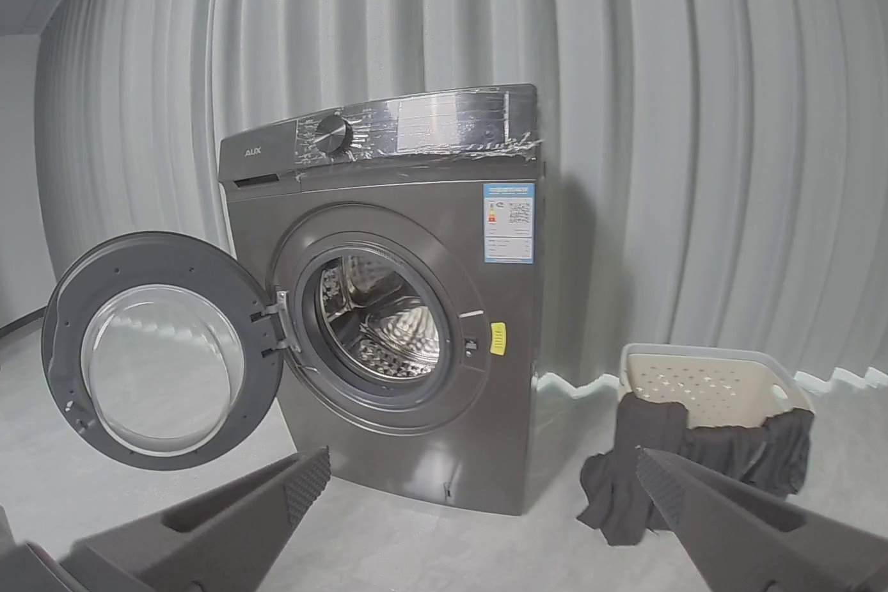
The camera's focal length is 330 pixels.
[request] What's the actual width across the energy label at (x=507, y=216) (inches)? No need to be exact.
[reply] Something like 3 inches.
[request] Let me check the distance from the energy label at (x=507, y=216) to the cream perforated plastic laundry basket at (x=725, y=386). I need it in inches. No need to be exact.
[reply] 27 inches or so.
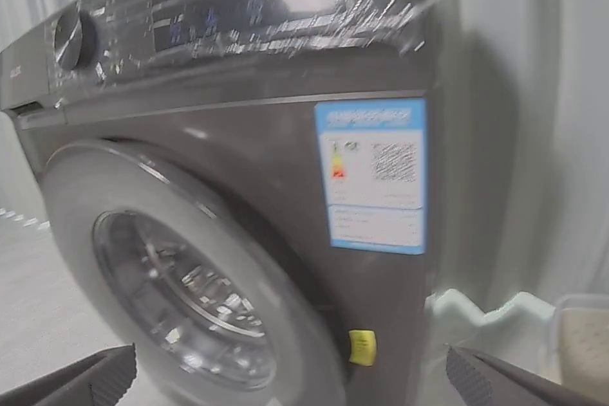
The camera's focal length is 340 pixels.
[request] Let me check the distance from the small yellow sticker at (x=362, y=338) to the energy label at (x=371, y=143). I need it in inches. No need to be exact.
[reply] 7 inches or so.
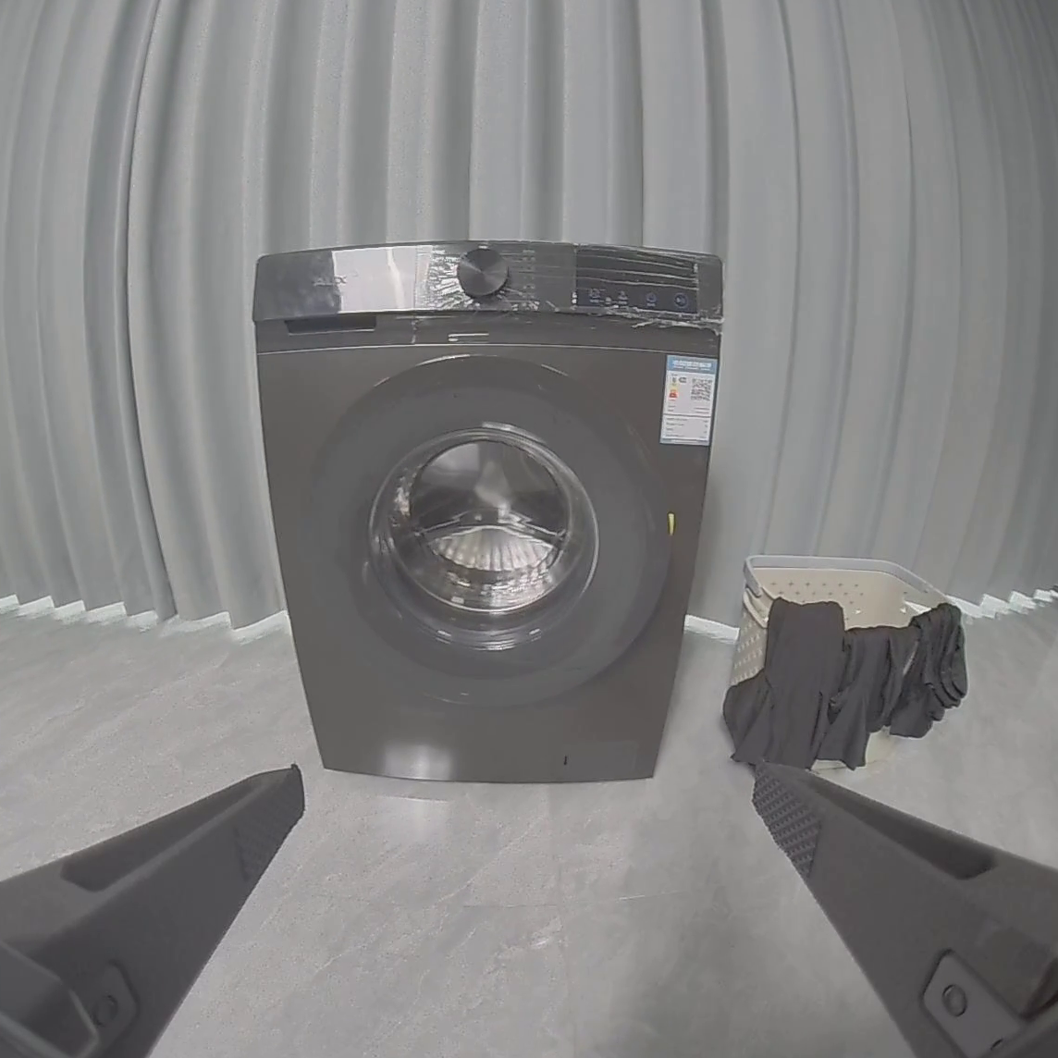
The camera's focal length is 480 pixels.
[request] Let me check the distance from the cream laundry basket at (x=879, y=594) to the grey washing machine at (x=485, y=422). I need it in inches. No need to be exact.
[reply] 36 inches or so.
